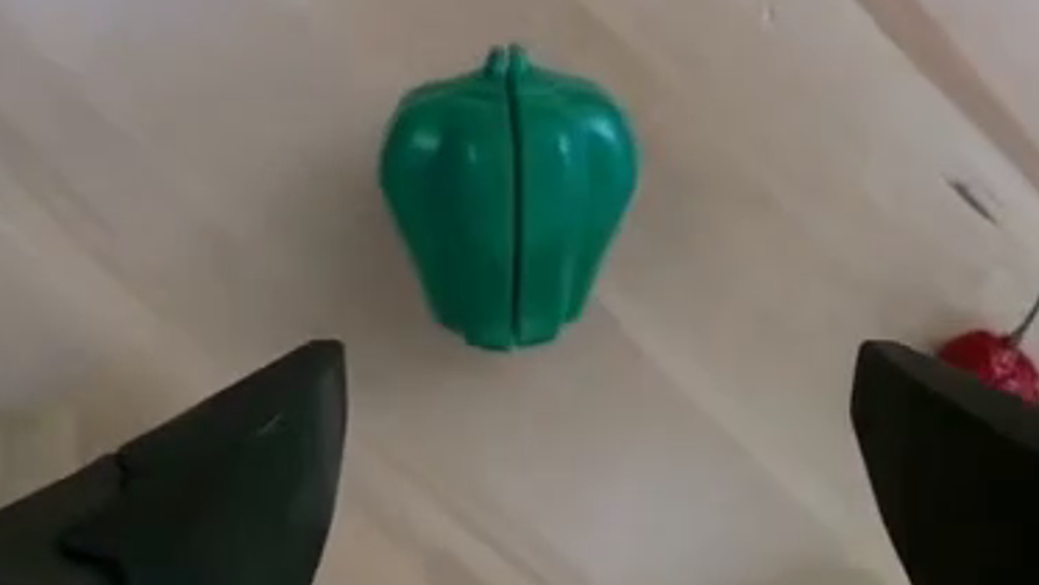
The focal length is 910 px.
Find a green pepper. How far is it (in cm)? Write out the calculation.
Pixel: (508, 235)
Edge pixels: (437, 319), (556, 70)
Apparent span = √((556 − 437)² + (319 − 70)²) = 276 px
Physical span ≈ 5.3 cm
Depth = focal length × physical span / apparent span = 910 × 5.3 / 276 = 17.5 cm
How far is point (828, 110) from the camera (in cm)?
20.3
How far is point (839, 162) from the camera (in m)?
0.204
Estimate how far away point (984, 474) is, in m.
0.082
